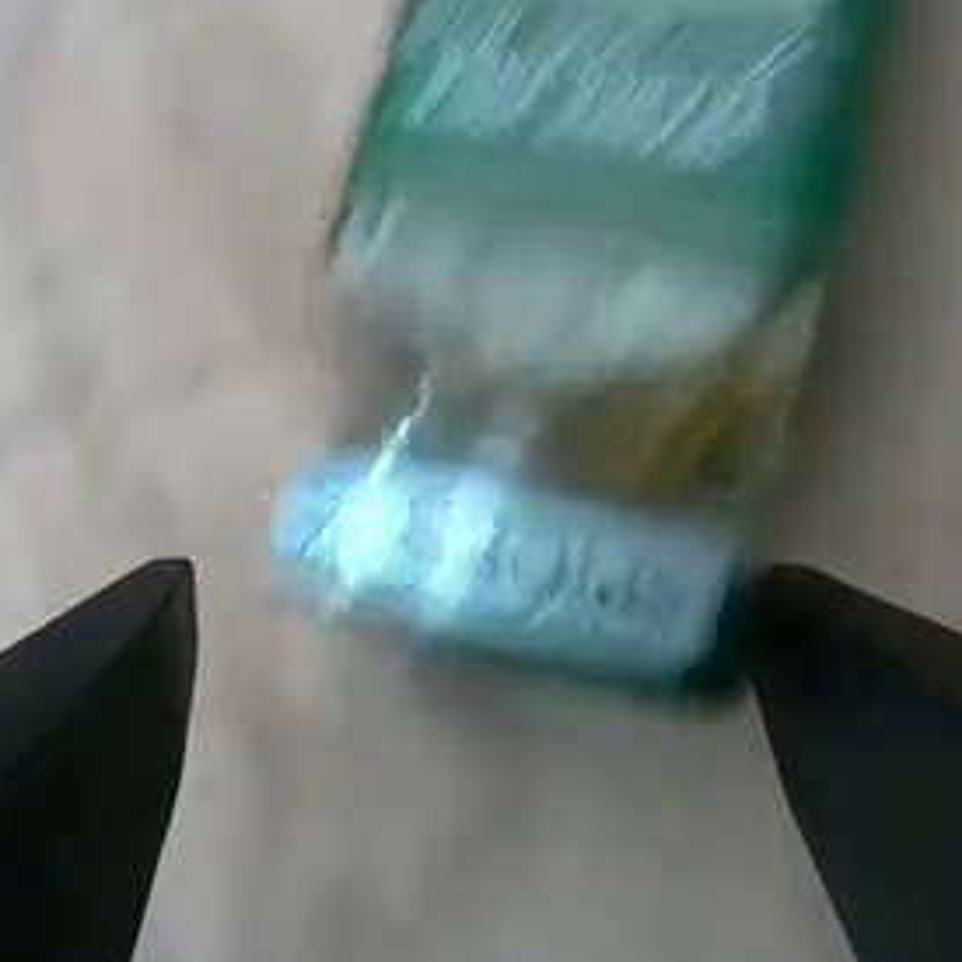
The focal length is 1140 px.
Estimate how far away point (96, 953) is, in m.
0.08
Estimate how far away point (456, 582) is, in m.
0.09
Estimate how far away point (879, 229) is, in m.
0.12
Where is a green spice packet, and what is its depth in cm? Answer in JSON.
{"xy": [599, 173], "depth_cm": 9.1}
